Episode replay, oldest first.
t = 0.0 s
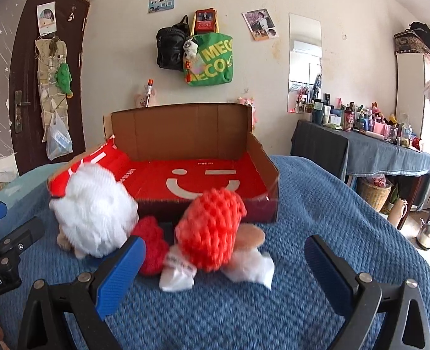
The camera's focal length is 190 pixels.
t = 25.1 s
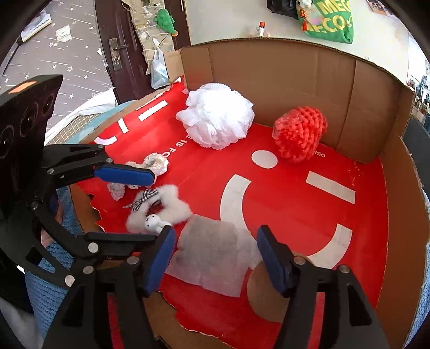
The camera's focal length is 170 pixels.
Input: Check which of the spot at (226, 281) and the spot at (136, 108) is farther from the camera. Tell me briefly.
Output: The spot at (136, 108) is more distant.
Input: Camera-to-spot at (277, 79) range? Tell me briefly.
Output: The camera is 17.3cm from the spot at (277, 79).
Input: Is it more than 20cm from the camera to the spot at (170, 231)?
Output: nope
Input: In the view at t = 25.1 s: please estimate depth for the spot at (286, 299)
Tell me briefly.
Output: Somewhere near 8.4cm.
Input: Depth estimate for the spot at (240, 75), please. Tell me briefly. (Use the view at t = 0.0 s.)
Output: Maybe 127.4cm.
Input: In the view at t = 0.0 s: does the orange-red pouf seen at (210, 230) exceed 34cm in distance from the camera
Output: nope
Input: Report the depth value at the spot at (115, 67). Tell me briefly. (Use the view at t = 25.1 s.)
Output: Roughly 72.0cm.
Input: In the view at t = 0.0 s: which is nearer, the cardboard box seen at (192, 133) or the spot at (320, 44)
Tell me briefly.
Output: Going with the cardboard box seen at (192, 133).
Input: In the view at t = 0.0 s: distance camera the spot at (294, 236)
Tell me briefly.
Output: Estimated at 21.5cm.
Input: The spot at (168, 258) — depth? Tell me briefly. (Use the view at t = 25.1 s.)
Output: About 9.8cm from the camera.
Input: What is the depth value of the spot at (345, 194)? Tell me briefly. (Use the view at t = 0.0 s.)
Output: It's about 30.4cm away.
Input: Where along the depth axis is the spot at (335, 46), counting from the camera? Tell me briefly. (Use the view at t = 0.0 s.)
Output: Roughly 112.5cm from the viewpoint.
